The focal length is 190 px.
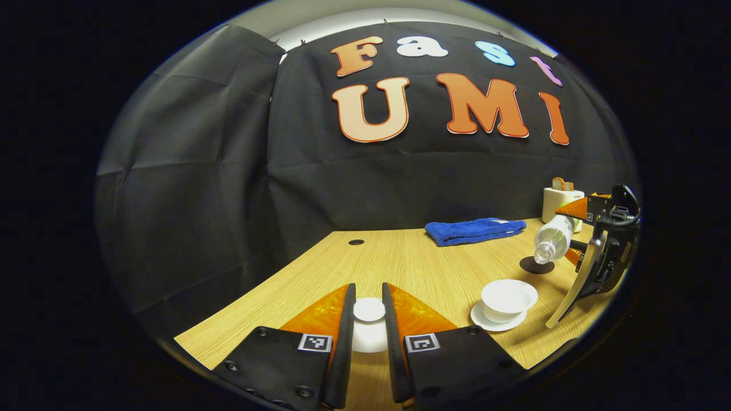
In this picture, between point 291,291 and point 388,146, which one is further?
point 388,146

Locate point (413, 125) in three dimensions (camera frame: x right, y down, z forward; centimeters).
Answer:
(17.6, -35.2, 60.1)

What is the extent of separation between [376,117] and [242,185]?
0.562 meters

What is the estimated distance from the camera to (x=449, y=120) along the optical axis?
0.556 metres

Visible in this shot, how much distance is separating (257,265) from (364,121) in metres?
0.724

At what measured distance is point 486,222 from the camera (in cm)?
56.1

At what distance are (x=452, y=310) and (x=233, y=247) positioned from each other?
0.588 m

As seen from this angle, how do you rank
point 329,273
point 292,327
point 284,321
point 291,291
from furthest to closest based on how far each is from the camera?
point 329,273
point 291,291
point 284,321
point 292,327

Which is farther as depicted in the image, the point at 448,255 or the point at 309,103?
the point at 309,103

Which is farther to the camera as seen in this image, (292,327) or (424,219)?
(424,219)

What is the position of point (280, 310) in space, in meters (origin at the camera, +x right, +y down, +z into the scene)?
(-0.147, 0.198, 0.242)

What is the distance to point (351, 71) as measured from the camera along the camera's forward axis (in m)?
0.578

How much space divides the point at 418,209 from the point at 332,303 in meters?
0.630

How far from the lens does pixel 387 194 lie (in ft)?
2.312

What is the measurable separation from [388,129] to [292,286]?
2.140 ft

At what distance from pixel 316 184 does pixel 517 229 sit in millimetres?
798

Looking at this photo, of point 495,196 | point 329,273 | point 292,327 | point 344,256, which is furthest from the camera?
point 495,196

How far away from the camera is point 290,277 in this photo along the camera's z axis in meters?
0.372

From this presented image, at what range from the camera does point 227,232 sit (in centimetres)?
42.6

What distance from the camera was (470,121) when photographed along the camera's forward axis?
0.527 metres

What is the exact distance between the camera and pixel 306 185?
2.351 ft

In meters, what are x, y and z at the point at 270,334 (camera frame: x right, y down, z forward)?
(-0.047, 0.070, 0.060)

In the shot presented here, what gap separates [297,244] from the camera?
2.503ft
